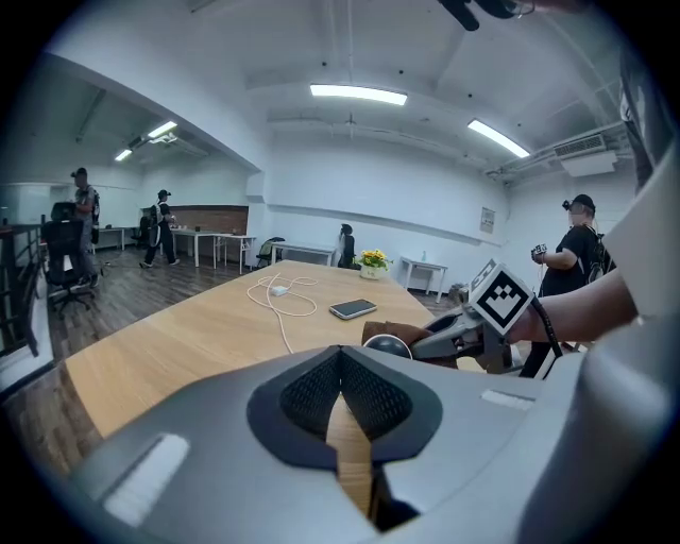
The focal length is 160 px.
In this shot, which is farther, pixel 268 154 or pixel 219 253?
pixel 219 253

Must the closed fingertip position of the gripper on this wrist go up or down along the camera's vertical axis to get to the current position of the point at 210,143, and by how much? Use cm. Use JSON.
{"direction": "up", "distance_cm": 183.5}

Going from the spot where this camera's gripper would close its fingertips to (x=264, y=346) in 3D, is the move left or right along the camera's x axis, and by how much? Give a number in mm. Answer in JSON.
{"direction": "left", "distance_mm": 157}

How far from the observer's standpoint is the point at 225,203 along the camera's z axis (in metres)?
3.115

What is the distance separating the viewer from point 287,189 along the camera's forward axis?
301.8cm

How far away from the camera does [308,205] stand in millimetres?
3070

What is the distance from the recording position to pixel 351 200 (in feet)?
9.816

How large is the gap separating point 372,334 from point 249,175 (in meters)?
3.806

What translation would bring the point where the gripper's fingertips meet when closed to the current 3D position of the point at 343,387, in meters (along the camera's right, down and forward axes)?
(-0.005, 0.029, -0.013)

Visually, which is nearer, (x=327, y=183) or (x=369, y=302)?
(x=369, y=302)

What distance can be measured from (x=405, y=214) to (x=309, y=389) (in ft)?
11.081

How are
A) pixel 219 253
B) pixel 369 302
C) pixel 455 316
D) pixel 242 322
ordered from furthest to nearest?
pixel 219 253, pixel 369 302, pixel 242 322, pixel 455 316

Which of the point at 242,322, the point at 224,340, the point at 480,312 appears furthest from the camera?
the point at 242,322

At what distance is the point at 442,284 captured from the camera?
2.751m

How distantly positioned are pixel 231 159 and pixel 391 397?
4.608m

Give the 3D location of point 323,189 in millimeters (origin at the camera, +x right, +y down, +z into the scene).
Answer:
(-312, -1563, 2981)

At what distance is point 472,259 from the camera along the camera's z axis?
3.046m

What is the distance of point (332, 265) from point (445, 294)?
2663 mm

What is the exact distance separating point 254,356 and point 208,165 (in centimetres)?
493.5

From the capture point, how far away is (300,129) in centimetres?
264.9

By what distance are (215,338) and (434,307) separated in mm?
3063

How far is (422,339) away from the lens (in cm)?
22.6

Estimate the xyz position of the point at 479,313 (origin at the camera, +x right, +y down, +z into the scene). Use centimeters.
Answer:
(18.4, 6.0, 16.7)

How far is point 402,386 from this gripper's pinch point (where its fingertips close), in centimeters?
5.1

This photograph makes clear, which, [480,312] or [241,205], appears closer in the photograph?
[480,312]

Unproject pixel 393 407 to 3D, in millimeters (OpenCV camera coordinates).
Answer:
(27, 69, 63)

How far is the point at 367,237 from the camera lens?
124.50 inches
